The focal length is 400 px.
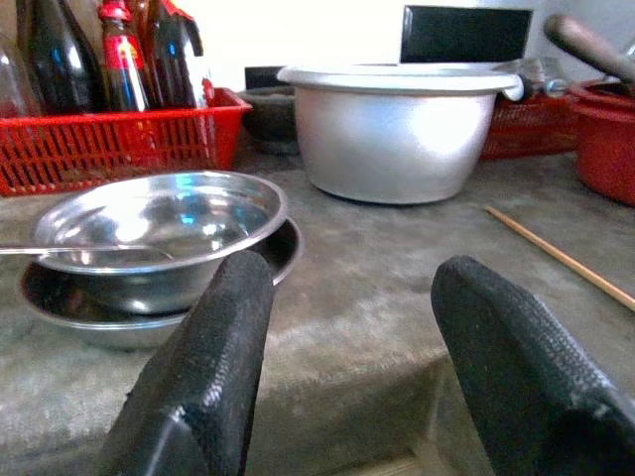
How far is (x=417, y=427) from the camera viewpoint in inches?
9.72

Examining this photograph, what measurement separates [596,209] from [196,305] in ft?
1.535

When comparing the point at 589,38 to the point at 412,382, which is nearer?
the point at 412,382

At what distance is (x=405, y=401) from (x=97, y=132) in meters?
0.405

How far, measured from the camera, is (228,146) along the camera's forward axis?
19.37 inches

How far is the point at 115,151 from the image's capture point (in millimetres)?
450

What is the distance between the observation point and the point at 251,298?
0.253ft

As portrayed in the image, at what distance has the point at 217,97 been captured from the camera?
598mm

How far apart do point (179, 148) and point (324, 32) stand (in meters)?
0.377

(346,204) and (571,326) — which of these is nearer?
(571,326)

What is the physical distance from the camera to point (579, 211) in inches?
16.20

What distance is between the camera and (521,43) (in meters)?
0.812

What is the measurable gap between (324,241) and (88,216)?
18.0 centimetres

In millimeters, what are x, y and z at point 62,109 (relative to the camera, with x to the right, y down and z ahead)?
(-291, -141, 458)

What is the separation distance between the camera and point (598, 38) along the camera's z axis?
292 millimetres

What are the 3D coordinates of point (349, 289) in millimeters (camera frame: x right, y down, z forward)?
(23, 39, 278)
